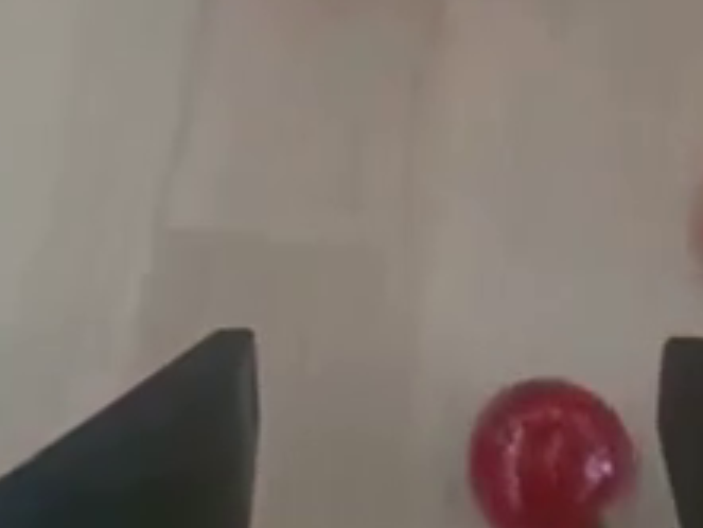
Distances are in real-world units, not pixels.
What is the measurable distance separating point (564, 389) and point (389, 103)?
0.197 ft

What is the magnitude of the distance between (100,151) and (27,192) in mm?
16

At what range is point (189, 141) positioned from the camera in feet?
0.612

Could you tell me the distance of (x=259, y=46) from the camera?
189 millimetres

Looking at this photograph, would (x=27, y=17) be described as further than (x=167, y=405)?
Yes

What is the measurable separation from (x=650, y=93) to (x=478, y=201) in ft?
0.114

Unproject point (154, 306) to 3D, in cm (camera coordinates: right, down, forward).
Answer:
(-3.4, 0.7, 18.0)

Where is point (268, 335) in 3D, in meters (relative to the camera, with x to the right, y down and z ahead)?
(-0.014, 0.012, 0.176)

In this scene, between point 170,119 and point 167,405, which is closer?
point 167,405

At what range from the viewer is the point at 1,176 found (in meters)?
0.192

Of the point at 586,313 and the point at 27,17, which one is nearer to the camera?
the point at 586,313

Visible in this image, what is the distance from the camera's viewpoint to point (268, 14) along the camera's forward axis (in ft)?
0.623

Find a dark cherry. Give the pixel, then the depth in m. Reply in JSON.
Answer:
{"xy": [551, 456], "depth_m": 0.146}

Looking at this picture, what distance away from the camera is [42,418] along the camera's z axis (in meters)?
0.179

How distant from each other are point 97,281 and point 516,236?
0.074m

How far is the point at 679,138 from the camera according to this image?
0.171m

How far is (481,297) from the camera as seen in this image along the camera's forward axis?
171 mm

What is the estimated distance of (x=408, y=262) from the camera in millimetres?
174
